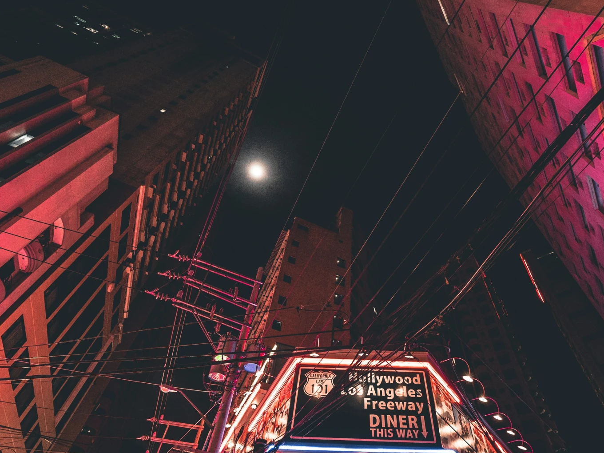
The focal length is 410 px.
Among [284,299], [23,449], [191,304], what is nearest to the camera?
[191,304]

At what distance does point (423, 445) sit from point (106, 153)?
1112 inches

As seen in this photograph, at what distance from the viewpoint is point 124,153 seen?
4035cm

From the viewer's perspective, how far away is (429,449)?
12825 millimetres

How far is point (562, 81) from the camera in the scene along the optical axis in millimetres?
20100

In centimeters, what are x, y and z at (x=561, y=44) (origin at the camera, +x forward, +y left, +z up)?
(1887, -1212, 836)

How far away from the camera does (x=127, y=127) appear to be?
1721 inches

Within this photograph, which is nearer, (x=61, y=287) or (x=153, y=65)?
(x=61, y=287)

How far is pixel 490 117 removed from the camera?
38.9 m

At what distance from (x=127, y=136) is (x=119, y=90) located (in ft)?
27.4

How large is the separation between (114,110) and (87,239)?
61.6ft

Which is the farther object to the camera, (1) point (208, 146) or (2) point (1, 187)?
(1) point (208, 146)

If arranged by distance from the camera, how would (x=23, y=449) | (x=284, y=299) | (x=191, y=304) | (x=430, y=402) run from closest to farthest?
(x=430, y=402) < (x=191, y=304) < (x=23, y=449) < (x=284, y=299)

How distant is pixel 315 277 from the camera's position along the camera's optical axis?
46.8 metres

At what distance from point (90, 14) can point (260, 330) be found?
52385 mm

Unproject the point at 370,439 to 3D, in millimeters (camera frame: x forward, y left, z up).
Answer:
(13323, -2400, -7345)

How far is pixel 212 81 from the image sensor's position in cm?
6572

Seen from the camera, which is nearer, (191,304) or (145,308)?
(191,304)

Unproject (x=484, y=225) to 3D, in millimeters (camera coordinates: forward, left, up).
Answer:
(7052, -3277, -4)

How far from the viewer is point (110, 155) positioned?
31824 mm

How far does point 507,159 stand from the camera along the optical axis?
39668 mm

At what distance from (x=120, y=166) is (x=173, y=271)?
914 inches

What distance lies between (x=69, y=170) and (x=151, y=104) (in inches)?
915
